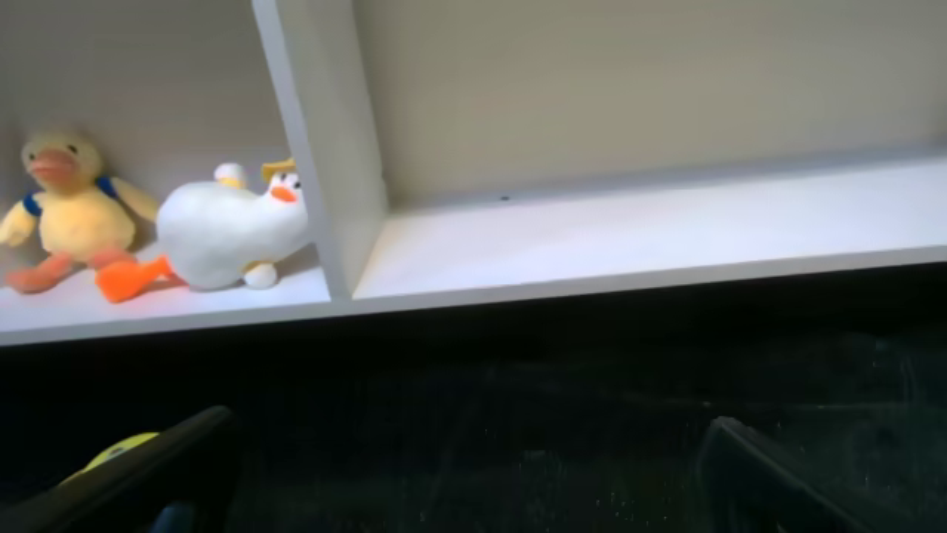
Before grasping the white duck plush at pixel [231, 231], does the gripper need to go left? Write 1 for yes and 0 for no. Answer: 1
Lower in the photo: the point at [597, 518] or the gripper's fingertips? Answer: the point at [597, 518]
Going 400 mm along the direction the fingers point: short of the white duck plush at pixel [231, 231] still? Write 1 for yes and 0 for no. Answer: 0
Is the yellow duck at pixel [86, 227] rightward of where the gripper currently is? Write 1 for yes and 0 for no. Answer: 0
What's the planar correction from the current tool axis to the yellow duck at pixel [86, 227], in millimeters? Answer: 324 mm left and 83 mm down
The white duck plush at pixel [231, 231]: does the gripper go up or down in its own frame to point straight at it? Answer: down
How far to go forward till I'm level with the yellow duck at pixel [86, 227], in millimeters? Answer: 288 mm
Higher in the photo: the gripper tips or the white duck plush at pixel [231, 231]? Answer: the white duck plush at pixel [231, 231]
